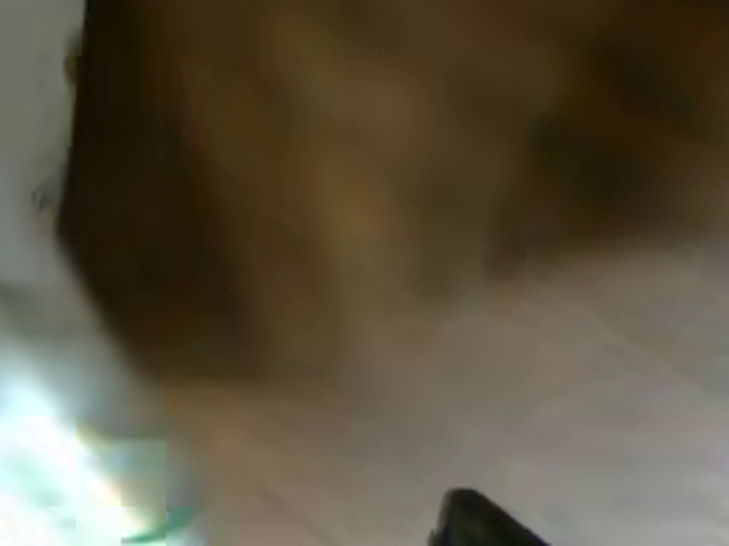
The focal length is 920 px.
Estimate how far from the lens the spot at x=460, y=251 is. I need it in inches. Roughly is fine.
5 in
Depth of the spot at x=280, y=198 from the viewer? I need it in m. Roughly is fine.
0.12 m
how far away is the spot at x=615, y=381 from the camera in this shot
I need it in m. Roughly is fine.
0.12 m
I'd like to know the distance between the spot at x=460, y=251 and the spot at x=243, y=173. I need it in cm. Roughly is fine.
3 cm
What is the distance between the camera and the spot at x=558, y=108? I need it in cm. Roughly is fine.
11 cm
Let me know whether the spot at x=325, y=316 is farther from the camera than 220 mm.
no
